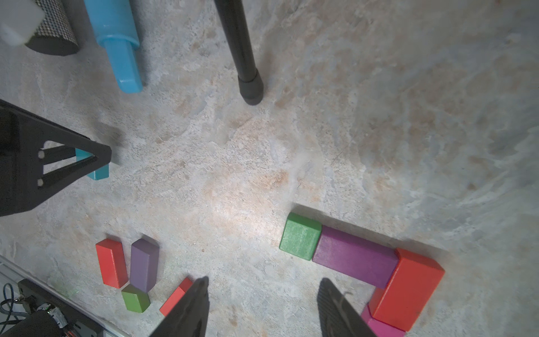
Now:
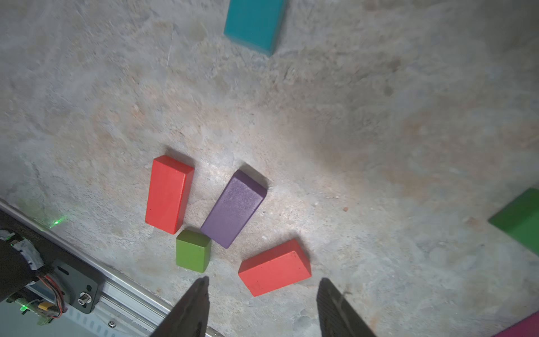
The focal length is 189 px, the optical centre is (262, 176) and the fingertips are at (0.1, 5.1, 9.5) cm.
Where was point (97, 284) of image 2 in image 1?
[97, 334]
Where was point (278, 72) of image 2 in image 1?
[136, 181]
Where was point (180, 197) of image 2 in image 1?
[114, 263]
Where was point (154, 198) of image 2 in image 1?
[103, 267]
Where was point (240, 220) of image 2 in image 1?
[145, 272]
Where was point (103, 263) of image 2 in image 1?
[99, 316]
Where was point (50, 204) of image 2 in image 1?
[66, 281]
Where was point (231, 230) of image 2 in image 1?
[143, 279]
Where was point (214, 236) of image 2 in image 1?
[137, 285]
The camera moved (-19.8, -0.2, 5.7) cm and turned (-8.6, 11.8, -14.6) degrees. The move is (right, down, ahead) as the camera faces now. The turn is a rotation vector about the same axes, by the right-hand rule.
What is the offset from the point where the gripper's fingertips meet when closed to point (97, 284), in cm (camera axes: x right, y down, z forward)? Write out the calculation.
Same point in image 1: (97, 334)
Lens distortion: small
Without the rotation = (97, 334) rotated by (8.6, -11.8, 14.6) degrees = (-3, 267)
Parallax in x = -3 − 97 = -100 px
Pixels from centre = -3 − 262 = -265 px
Depth = (focal length × move right − pixels from centre × move ahead) ÷ parallax = (189 × (-19.8) − (-265) × 5.7) ÷ (-100) = (-3742.2 − (-1510.5)) ÷ (-100) = -2231.7 ÷ (-100) = 22.3 cm
Right of the camera ≈ -19.4 cm
Down from the camera ≈ 11.9 cm
Offset = (right, down, depth) − fingertips = (-19.4, 11.9, 22.3) − (0.1, 5.1, 9.5) = (-19.5, 6.8, 12.8) cm
Between the fingers? no
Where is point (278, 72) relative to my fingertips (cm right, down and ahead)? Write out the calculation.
Same point in image 1: (136, 181)
Lens distortion: small
Without the rotation = (136, 181) rotated by (8.6, -11.8, 14.6) degrees = (74, 106)
Parallax in x = 74 − 278 = -204 px
Pixels from centre = 74 − 262 = -188 px
Depth = (focal length × move right − pixels from centre × move ahead) ÷ parallax = (189 × (-19.8) − (-188) × 5.7) ÷ (-204) = (-3742.2 − (-1071.6)) ÷ (-204) = -2670.6 ÷ (-204) = 13.1 cm
Right of the camera ≈ 1.1 cm
Down from the camera ≈ -6.8 cm
Offset = (right, down, depth) − fingertips = (1.1, -6.8, 13.1) − (0.1, 5.1, 9.5) = (1.0, -11.9, 3.6) cm
Between the fingers? no
